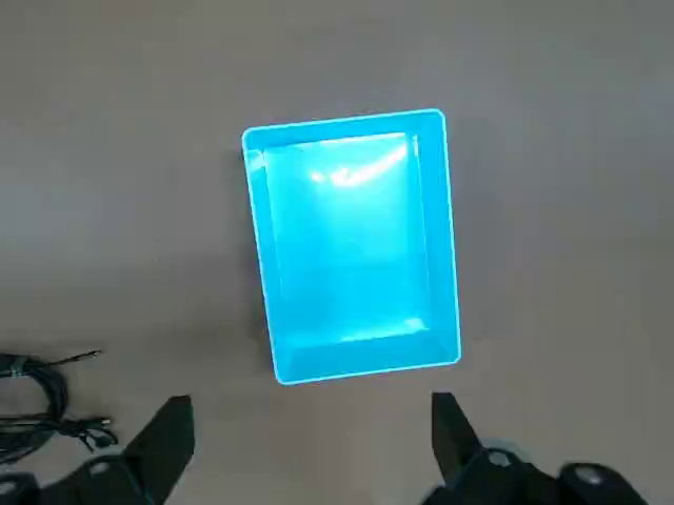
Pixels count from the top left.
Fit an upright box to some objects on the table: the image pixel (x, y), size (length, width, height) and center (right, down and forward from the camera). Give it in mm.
1. blue plastic tray: [353, 222], [326, 254, 81], [22, -7, 555] mm

